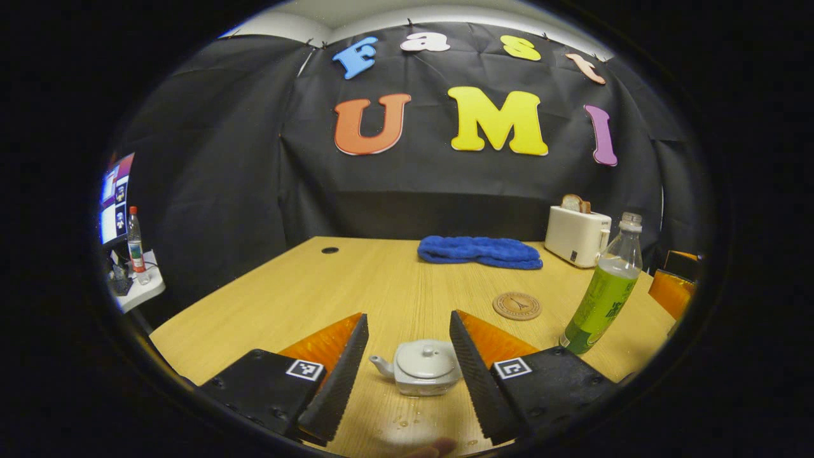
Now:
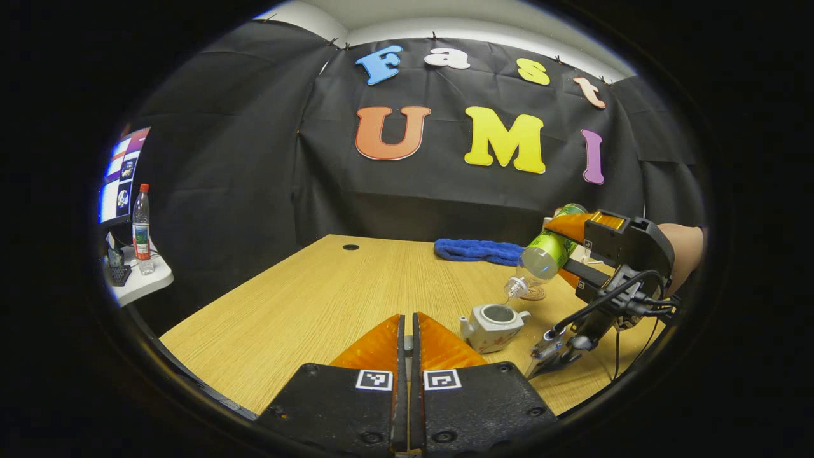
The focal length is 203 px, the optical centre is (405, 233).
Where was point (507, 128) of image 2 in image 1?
[498, 107]
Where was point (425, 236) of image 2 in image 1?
[417, 233]
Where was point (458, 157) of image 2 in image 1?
[445, 143]
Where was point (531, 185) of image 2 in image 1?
[532, 169]
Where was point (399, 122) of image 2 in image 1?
[378, 113]
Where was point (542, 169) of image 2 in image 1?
[544, 150]
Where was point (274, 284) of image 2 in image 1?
[241, 291]
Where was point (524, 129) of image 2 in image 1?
[518, 107]
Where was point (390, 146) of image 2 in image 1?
[369, 139]
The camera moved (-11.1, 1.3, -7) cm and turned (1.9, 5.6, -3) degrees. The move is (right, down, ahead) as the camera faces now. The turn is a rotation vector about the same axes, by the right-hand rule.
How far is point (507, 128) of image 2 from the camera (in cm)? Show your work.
In image 1: (498, 107)
Lens distortion: too large to triangulate
Depth ~ 62.6 cm
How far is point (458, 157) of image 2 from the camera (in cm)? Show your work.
In image 1: (445, 143)
Lens distortion: too large to triangulate
Depth ~ 68.5 cm
